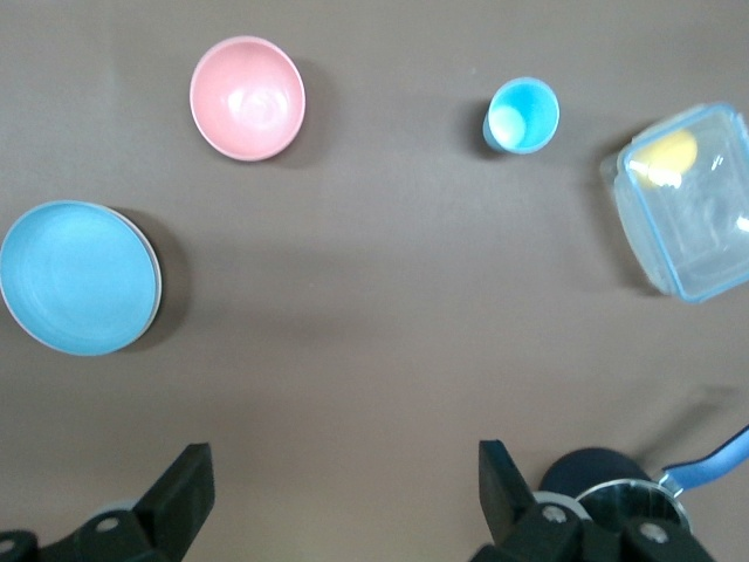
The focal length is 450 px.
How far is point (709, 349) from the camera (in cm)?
60.7
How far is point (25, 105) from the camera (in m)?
0.582
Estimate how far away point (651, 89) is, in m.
0.558
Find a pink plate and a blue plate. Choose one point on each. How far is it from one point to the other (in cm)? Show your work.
Pink plate: pixel (246, 87), depth ≈ 55.7 cm
Blue plate: pixel (78, 266), depth ≈ 59.6 cm
Gap in the image plane ≈ 32.1 cm
Depth gap = 59.6 - 55.7 = 3.9 cm
Straight-line distance = √(gap in the image plane² + depth gap²) = √(32.1² + 3.9²) = 32.3 cm
